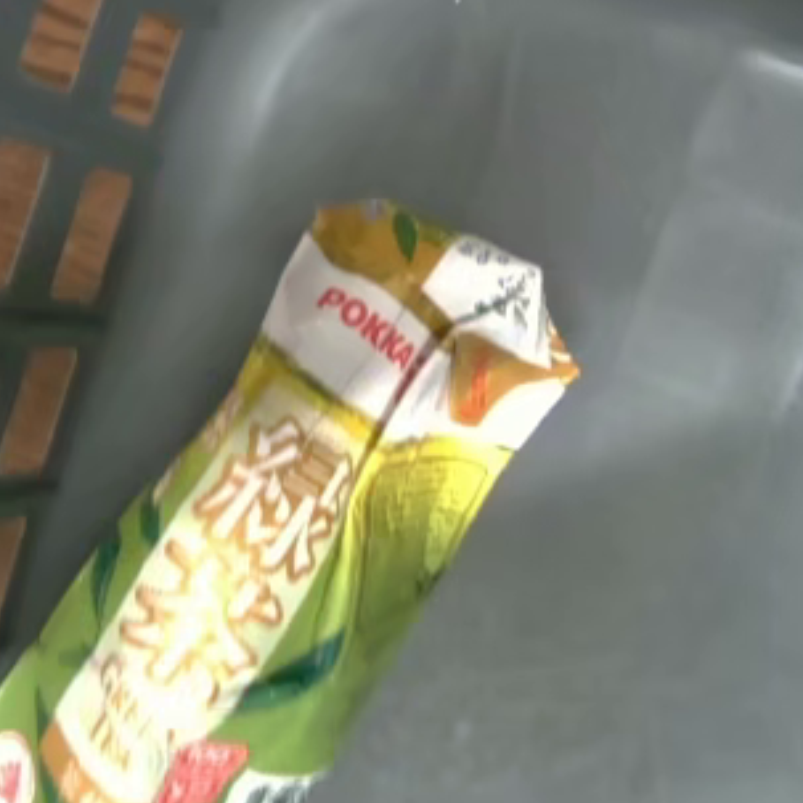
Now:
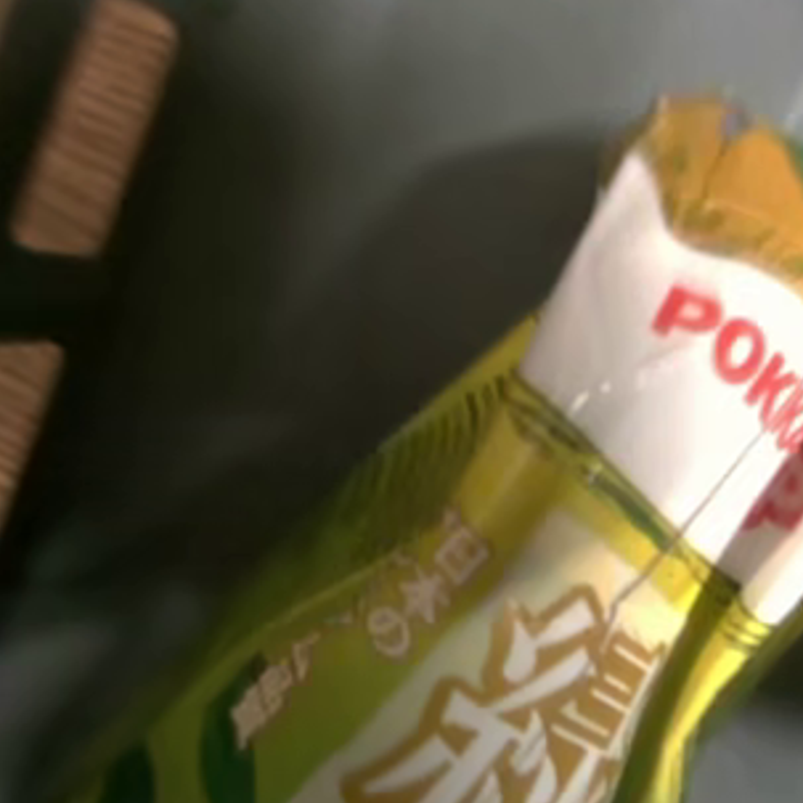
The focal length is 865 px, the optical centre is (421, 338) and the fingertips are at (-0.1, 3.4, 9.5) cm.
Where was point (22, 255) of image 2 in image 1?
[54, 301]
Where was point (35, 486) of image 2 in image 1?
[64, 429]
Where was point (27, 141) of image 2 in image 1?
[56, 243]
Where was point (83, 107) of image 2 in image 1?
[85, 222]
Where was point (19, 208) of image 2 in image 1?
[54, 278]
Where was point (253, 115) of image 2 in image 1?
[177, 218]
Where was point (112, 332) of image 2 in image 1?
[102, 339]
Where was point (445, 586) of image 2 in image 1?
[228, 416]
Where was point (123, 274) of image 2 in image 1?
[108, 310]
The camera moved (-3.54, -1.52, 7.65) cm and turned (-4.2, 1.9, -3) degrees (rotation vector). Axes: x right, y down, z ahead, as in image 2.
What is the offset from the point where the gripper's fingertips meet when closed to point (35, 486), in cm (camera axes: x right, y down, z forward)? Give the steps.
Match in image 1: (64, 429)
Lens distortion: small
Corrected for the turn = (64, 429) rotated by (4.2, -1.9, 3) degrees = (29, 346)
Disparity in y = 346 - 486 = -140 px
Pixels from centre = 346 - 338 = 8 px
Depth = (focal length * move down - pixels from centre * move ahead) / disparity = (865 * (-1.52) - 8 * 7.65) / (-140) = (-1314.8 - 61.2) / (-140) = -1376 / (-140) = 9.8 cm
Right of the camera = (x - centre x) * depth / focal length = (35 - 421) * 9.8 / 865 = -4.4 cm
Down from the camera = (y - centre y) * depth / focal length = (486 - 338) * 9.8 / 865 = 1.7 cm
From the fingertips = (right, down, depth) - fingertips = (-4.4, 1.7, 9.8) - (-0.1, 3.4, 9.5) = (-4.3, -1.7, 0.3) cm
Would closing now pinch that exact spot? maybe
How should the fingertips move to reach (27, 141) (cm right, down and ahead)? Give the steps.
Match in image 1: (56, 243)
Lens distortion: small, but the point shifts too little to triangulate reliably
Depth: about 7.8 cm
Right of the camera = (x - centre x) * depth / focal length = (27 - 421) * 7.8 / 865 = -3.6 cm
Down from the camera = (y - centre y) * depth / focal length = (141 - 338) * 7.8 / 865 = -1.8 cm
From the fingertips = (right, down, depth) - fingertips = (-3.6, -1.8, 7.8) - (-0.1, 3.4, 9.5) = (-3.5, -5.2, -1.7) cm
Would closing now pinch that exact spot? no
